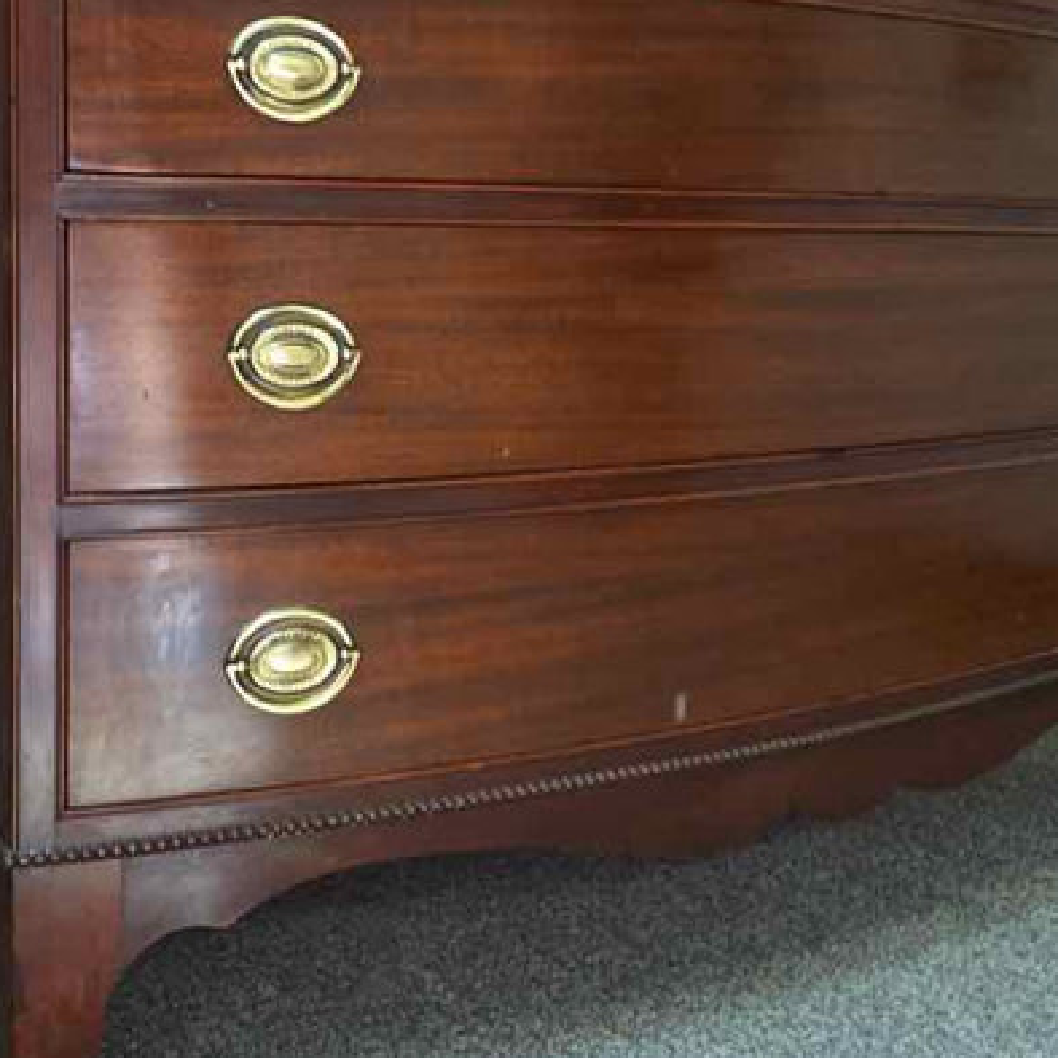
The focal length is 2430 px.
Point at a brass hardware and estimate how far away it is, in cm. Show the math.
Pixel: (291, 661)
Opposite edges: (224, 672), (358, 651)
Apparent size = sqrt((358 - 224)^2 + (672 - 651)^2) = 136 px
True size: about 9.1 cm
Depth = focal length * true size / apparent size = 2430 * 9.1 / 136 = 162.6 cm
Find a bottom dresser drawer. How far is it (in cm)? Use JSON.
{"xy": [600, 616], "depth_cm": 173.1}
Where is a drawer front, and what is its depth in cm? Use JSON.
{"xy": [600, 89], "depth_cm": 170.2}
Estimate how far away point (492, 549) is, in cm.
168.4
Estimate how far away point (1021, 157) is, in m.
1.961
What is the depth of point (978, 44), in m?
1.914
